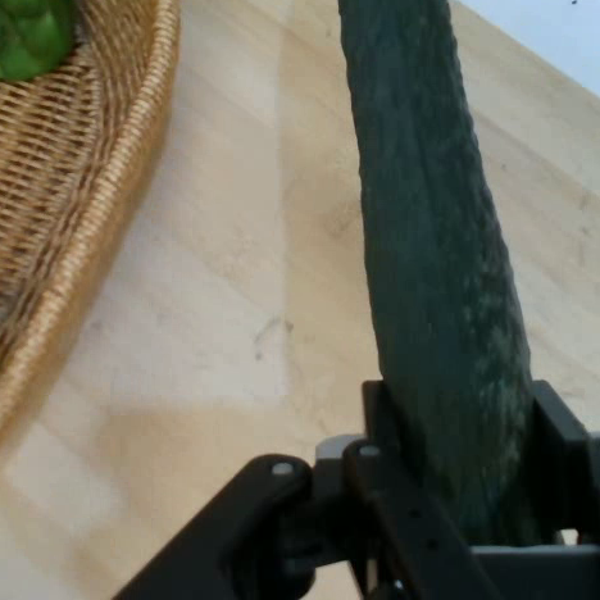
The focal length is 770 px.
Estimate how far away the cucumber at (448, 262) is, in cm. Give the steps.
Physical size ≈ 3.2 cm
Opposite edges: (366, 275), (508, 253)
Size in pixels = sqrt((508 - 366)^2 + (275 - 253)^2) = 144 px
Distance = focal length * physical size / size in pixels = 770 * 3.2 / 144 = 17.1 cm
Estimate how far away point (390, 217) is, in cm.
17.2
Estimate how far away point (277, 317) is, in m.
0.348
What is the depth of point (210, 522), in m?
0.117
